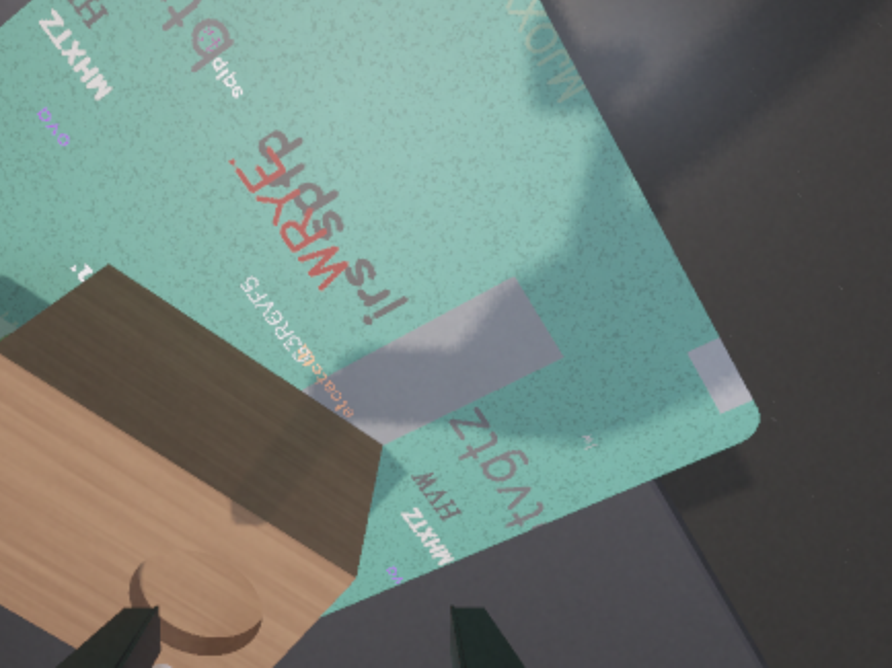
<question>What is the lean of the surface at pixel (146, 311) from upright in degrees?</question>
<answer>0°</answer>
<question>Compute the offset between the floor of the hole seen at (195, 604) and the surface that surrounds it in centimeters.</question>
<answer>0.8 centimeters</answer>
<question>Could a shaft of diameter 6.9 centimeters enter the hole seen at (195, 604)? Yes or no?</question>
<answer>no</answer>
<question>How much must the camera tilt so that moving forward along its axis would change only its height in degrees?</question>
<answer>25°</answer>
